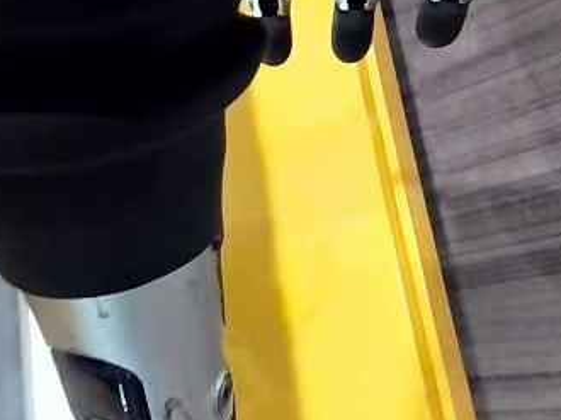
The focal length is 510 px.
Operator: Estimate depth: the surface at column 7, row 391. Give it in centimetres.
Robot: 88 cm
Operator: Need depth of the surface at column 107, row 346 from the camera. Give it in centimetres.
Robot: 6 cm
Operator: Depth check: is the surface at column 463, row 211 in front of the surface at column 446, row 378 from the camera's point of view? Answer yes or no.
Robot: no
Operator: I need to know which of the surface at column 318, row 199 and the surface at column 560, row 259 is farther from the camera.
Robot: the surface at column 560, row 259
